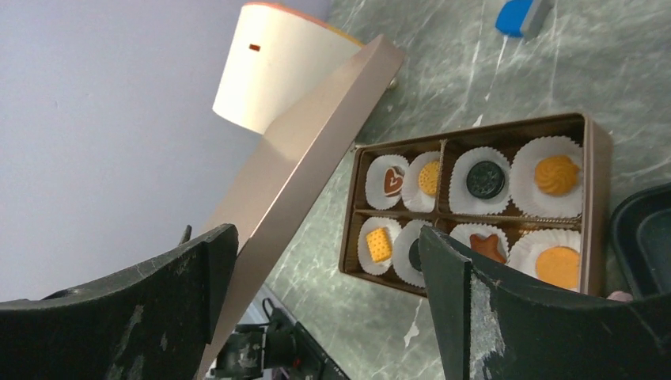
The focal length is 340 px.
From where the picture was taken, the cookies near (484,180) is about 0.409 m away.
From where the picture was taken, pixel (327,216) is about 0.667 m away.
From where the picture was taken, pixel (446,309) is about 0.109 m away.
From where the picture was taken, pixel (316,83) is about 0.479 m away.
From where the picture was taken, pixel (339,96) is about 0.177 m away.
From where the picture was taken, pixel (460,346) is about 0.097 m away.
